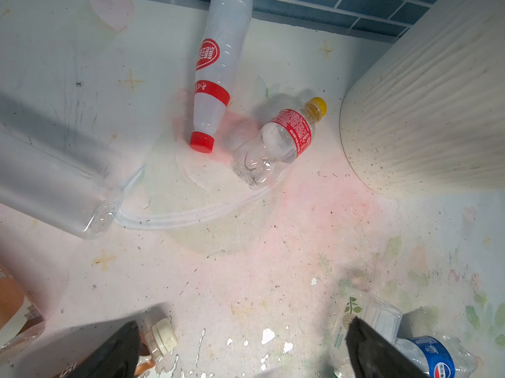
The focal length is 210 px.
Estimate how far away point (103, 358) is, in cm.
7.3
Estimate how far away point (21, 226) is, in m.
0.230
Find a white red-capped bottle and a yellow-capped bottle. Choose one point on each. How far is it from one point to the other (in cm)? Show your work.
White red-capped bottle: at (228, 21), depth ~ 27.2 cm
Yellow-capped bottle: at (264, 155), depth ~ 28.2 cm
Offset across the image ~ 16.6 cm
Depth offset = 28.2 - 27.2 = 1.0 cm
Total distance = sqrt(offset across the image**2 + depth offset**2) = sqrt(16.6**2 + 1.0**2) = 16.6 cm
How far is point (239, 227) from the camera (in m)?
0.299
